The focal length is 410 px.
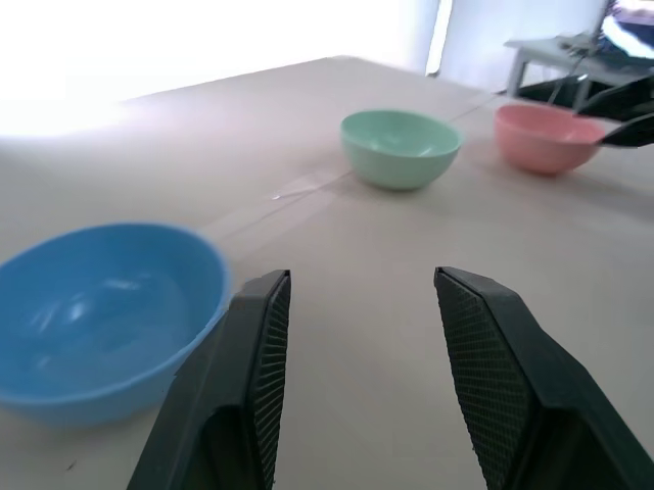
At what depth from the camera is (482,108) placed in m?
0.726

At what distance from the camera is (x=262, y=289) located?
0.272 feet

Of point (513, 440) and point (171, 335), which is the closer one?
point (513, 440)

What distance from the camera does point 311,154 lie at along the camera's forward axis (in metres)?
0.511

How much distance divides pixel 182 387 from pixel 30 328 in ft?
0.772

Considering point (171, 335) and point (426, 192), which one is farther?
point (426, 192)

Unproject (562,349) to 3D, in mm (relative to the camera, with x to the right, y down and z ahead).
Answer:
(39, 17, 65)

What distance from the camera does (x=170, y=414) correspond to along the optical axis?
0.060m

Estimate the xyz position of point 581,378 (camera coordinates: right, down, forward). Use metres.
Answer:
(0.039, 0.020, 0.062)

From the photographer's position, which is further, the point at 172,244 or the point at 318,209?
the point at 318,209

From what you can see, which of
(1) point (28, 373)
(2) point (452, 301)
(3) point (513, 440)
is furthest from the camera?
(1) point (28, 373)

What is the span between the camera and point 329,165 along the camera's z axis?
48.6 cm

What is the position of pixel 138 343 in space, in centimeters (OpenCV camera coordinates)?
(-12.0, 6.1, 25.4)

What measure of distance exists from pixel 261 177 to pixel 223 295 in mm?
254

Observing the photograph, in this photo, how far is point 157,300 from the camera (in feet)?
0.908

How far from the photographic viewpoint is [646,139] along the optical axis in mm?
407

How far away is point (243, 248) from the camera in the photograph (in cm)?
34.8

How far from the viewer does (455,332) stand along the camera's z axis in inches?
3.52

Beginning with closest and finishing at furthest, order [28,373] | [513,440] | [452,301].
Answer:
1. [513,440]
2. [452,301]
3. [28,373]

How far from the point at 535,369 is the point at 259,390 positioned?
0.141 ft

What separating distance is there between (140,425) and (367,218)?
10.26 inches

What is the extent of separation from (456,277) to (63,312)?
10.28 inches

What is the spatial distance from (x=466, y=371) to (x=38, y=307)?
265mm
